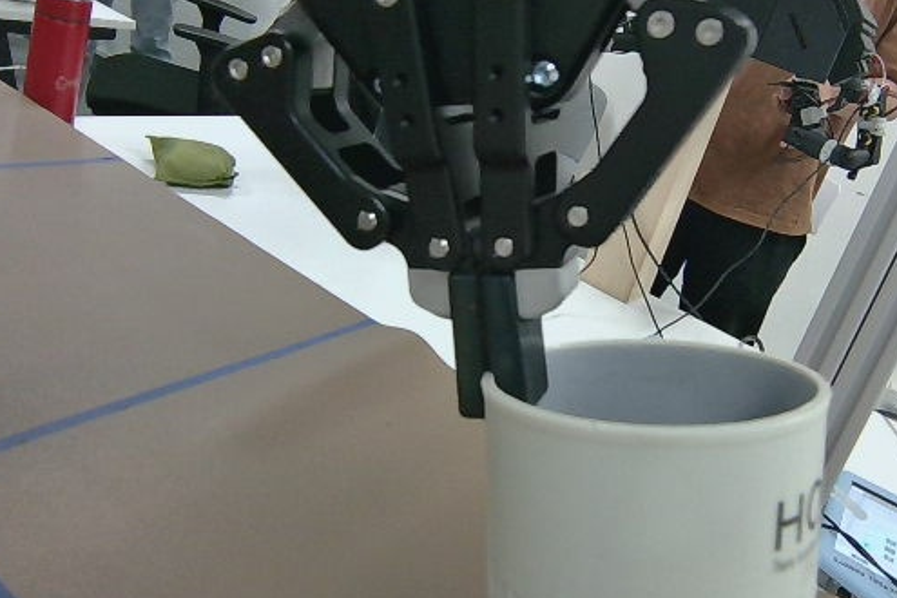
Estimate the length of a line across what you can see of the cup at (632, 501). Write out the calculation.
True size ≈ 6.9 cm
Edge pixels: (490, 501), (821, 501)
Apparent size = 821 − 490 = 331 px
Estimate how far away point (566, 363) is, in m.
0.218
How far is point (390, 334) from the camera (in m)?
0.787
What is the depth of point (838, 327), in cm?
56.7
